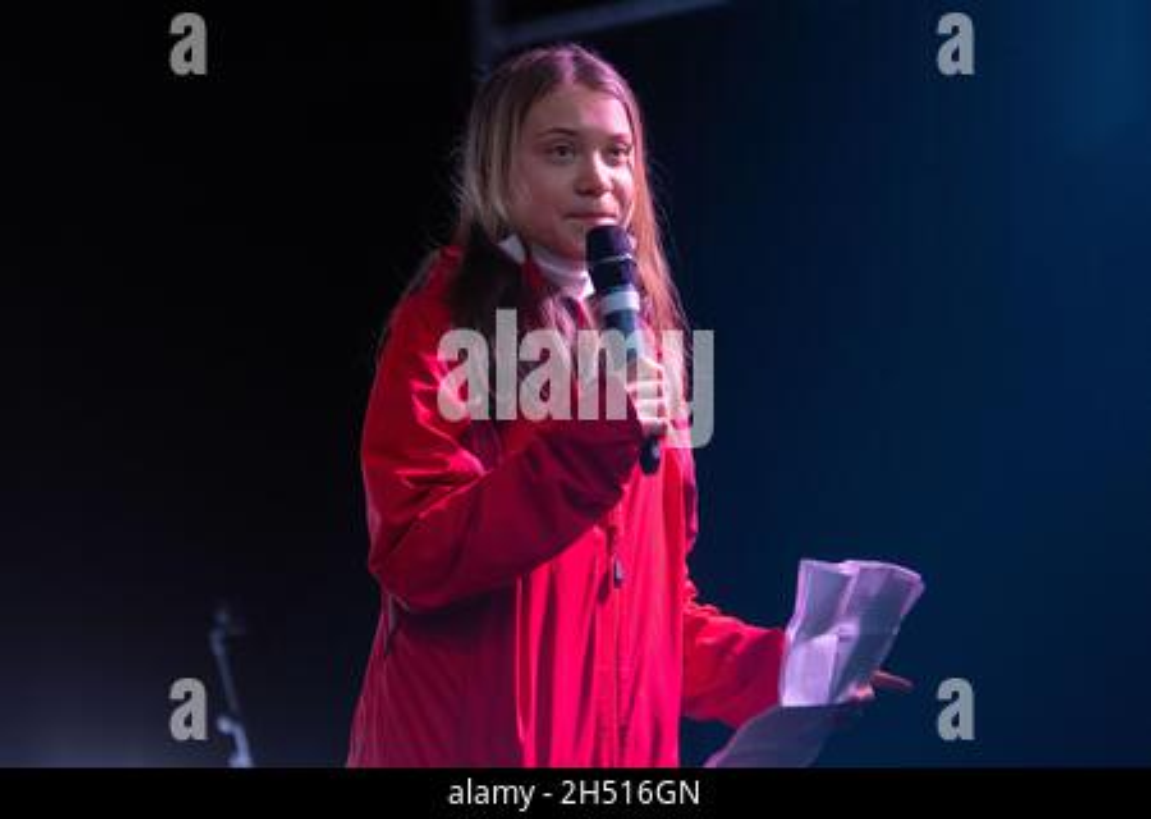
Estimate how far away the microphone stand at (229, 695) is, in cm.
588.4
